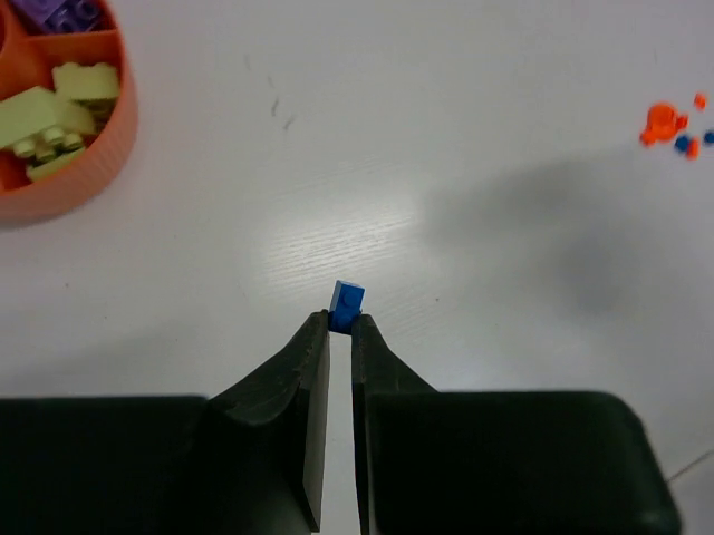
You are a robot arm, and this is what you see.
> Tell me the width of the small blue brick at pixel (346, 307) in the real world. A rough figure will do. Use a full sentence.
For the small blue brick at pixel (346, 307), the width is 1 cm.
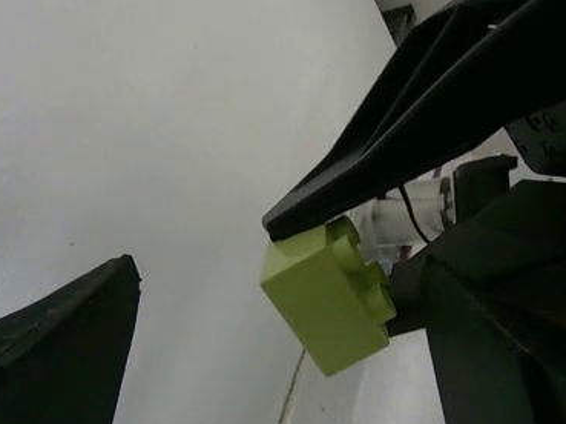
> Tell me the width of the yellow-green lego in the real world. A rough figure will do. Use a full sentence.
For the yellow-green lego, the width is 3 cm.
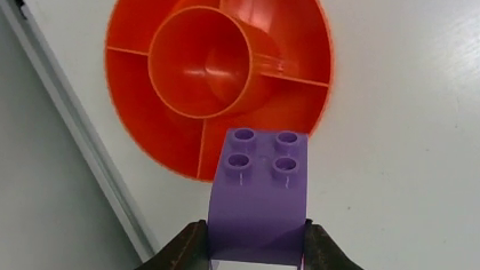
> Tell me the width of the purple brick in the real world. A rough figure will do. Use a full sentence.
For the purple brick, the width is 3 cm.
